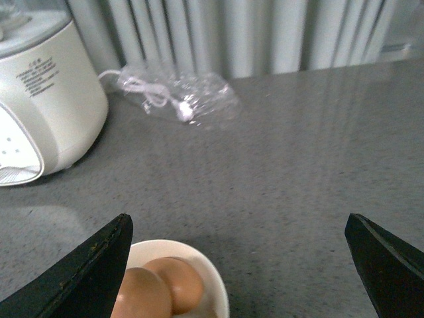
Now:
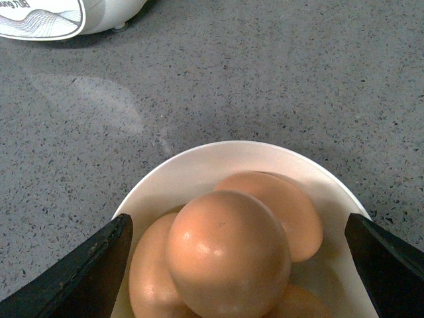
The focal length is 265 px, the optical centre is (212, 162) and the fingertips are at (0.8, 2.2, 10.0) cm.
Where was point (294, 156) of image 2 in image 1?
[184, 246]
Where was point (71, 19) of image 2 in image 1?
[33, 170]
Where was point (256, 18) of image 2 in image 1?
[165, 153]
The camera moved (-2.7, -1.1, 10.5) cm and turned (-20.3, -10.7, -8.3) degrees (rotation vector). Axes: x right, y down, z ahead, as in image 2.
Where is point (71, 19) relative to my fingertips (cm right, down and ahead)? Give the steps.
In image 1: (33, 170)
Lens distortion: small
Without the rotation = (33, 170) rotated by (20.3, 10.7, 8.3) degrees = (96, 55)
Parallax in y = 55 - 19 = 36 px
Pixels from centre = 55 - 162 = -107 px
Depth = (focal length × move down - pixels from centre × move ahead) / parallax = (265 × (-1.1) - (-107) × 10.5) / 36 = (-291.5 - (-1123.5)) / 36 = 832 / 36 = 23.1 cm
Right of the camera ≈ -12.5 cm
Down from the camera ≈ -12.7 cm
From the fingertips = (right, down, depth) - fingertips = (-12.5, -12.7, 23.1) - (0.8, 2.2, 10.0) = (-13.3, -14.9, 13.1) cm
If I closed now, would that point be between the fingertips? no
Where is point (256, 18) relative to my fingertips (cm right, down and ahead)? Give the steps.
In image 1: (165, 153)
Lens distortion: small
Without the rotation = (165, 153) rotated by (20.3, 10.7, 8.3) degrees = (223, 51)
Parallax in x = 223 - 256 = -33 px
Pixels from centre = 223 - 212 = 11 px
Depth = (focal length × move right - pixels from centre × move ahead) / parallax = (265 × (-2.7) - 11 × 10.5) / (-33) = (-715.5 - 115.5) / (-33) = -831 / (-33) = 25.2 cm
Right of the camera ≈ 4.2 cm
Down from the camera ≈ -13.9 cm
From the fingertips = (right, down, depth) - fingertips = (4.2, -13.9, 25.2) - (0.8, 2.2, 10.0) = (3.4, -16.1, 15.2) cm
If I closed now, would that point be between the fingertips? no
